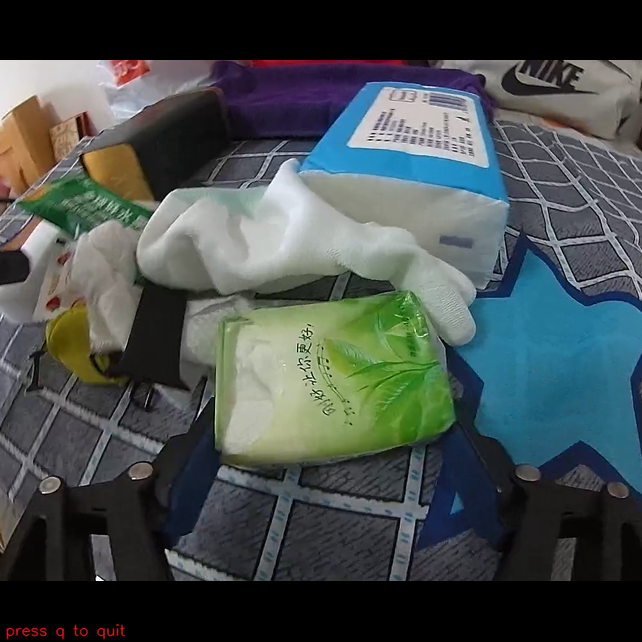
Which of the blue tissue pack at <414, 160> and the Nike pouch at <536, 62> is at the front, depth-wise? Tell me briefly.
The blue tissue pack is nearer.
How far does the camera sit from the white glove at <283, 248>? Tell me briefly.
About 11.6 cm.
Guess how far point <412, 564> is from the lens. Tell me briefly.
Its depth is about 8.4 cm.
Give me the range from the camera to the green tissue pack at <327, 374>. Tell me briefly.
Somewhere near 10.4 cm.
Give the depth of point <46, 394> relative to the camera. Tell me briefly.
Around 13.7 cm.
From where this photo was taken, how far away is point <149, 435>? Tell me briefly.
I'd estimate 12.4 cm.
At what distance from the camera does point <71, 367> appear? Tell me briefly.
It's roughly 13.6 cm from the lens.
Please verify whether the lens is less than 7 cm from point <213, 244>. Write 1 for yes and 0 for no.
0
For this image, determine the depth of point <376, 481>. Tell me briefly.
I'd say 10.6 cm.
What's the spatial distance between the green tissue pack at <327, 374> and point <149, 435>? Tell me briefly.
Approximately 8.3 cm.
